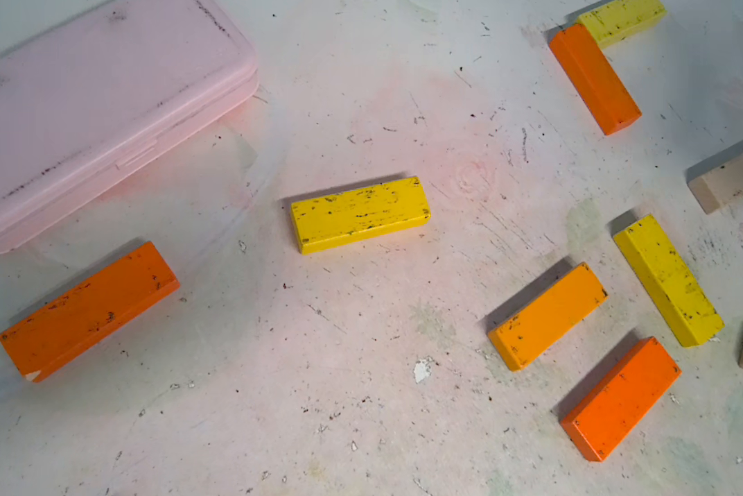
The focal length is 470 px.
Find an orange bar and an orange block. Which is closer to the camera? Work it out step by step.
Orange bar: pixel (601, 89), depth: about 36.5 cm
Orange block: pixel (55, 334), depth: about 25.0 cm
Compare the depths: 25.0 < 36.5
Closer: orange block
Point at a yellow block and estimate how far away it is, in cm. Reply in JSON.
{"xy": [647, 248], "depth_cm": 33.4}
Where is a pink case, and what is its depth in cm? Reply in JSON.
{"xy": [10, 146], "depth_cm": 25.6}
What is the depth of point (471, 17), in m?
0.38
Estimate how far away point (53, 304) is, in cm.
25.3
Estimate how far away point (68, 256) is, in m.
0.27
